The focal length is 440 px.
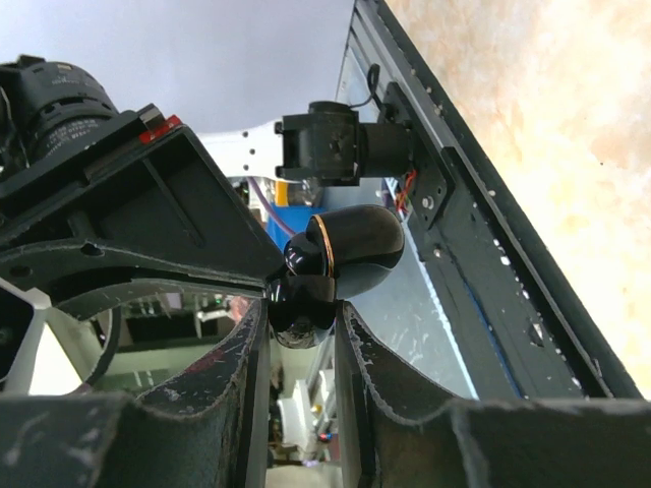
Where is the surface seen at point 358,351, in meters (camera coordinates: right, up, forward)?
(0.007, -0.024, 0.098)

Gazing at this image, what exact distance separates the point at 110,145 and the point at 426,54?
1.284 ft

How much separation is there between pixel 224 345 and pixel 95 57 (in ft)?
2.358

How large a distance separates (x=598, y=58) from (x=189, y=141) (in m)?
0.252

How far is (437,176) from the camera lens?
0.453 meters

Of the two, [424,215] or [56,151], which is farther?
[424,215]

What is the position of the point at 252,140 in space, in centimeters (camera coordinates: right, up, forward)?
(-7.8, 11.0, 46.9)

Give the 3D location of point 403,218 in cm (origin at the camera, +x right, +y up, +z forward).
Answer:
(9.7, 3.2, 55.0)

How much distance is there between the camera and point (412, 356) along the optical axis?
0.544m

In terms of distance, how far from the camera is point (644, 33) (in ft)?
0.797

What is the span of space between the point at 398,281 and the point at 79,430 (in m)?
0.560

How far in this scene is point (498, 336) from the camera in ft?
1.246

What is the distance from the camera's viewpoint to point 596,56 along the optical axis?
273 millimetres

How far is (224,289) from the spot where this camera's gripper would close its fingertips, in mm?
53

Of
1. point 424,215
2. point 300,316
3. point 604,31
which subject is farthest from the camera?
point 424,215

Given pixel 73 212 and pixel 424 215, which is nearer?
pixel 73 212

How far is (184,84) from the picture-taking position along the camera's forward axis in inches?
28.56

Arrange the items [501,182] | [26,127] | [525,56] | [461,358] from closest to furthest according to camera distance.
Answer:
[26,127] < [525,56] < [501,182] < [461,358]

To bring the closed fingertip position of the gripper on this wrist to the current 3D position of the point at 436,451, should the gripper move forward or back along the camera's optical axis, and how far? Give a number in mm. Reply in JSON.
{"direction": "back", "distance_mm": 107}

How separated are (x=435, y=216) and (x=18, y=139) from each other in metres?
0.366

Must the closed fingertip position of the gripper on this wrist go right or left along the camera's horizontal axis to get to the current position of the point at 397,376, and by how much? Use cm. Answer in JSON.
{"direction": "right", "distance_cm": 2.0}

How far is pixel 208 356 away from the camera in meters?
0.094

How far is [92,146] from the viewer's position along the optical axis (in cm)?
18.7

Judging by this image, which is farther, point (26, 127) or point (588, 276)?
point (588, 276)

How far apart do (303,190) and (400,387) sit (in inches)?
33.22

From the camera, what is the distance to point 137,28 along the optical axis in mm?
643

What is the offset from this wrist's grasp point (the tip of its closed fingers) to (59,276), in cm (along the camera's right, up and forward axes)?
(-10.9, 0.8, 3.9)
